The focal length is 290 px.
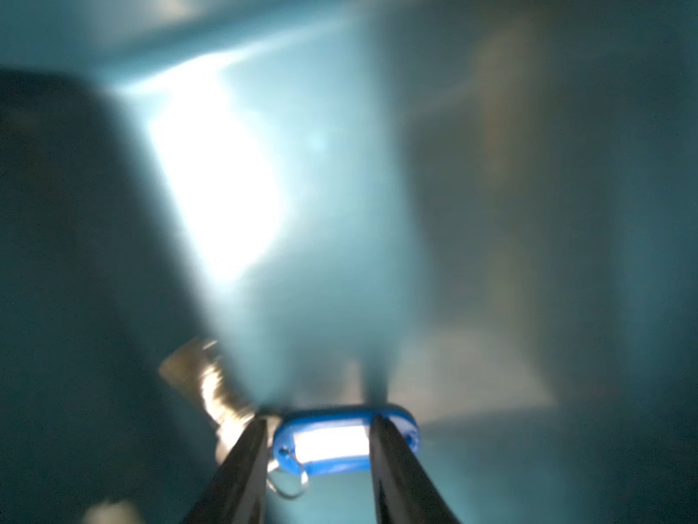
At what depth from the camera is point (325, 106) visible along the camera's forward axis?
0.07m

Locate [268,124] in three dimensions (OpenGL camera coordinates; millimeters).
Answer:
(-20, 31, -70)

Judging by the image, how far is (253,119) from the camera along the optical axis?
0.07 meters

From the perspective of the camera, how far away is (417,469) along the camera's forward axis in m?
0.07

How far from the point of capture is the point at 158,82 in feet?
0.21

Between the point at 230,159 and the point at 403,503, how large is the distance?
3.32 inches

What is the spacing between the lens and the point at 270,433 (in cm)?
13.5

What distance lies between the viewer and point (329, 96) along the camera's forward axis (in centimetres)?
6.9

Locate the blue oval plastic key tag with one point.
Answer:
[329,442]

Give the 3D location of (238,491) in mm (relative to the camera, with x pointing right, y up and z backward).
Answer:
(-25, -48, -63)

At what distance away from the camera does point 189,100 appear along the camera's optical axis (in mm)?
66

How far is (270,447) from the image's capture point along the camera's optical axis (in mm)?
130

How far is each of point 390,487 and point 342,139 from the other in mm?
81
